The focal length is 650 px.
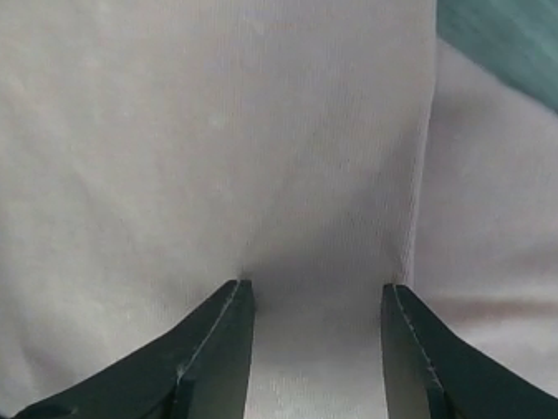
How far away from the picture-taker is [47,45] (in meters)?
0.130

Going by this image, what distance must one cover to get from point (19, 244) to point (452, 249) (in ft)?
0.323

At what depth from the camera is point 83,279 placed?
5.79 inches

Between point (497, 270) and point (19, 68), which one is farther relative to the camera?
point (497, 270)

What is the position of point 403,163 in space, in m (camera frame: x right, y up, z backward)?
(0.027, 0.010, -0.140)

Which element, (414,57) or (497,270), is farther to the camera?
(497,270)

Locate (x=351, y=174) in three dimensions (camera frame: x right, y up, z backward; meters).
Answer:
(0.016, 0.007, -0.140)

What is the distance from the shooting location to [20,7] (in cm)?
12.7

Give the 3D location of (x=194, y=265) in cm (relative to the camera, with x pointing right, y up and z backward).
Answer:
(-1.9, -1.3, -14.7)

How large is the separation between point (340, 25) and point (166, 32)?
0.114ft

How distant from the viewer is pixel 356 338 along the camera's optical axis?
15.5 cm

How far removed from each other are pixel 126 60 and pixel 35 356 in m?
0.069

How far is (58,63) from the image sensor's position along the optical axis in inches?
5.19

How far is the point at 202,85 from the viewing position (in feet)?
0.440

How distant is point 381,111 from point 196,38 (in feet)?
0.134

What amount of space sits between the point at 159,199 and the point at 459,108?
0.069 meters

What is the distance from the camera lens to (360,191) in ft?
0.462

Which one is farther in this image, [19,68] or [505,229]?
[505,229]

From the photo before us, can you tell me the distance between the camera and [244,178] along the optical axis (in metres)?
0.141

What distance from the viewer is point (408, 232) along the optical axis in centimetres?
14.5

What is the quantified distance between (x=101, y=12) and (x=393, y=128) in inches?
2.48
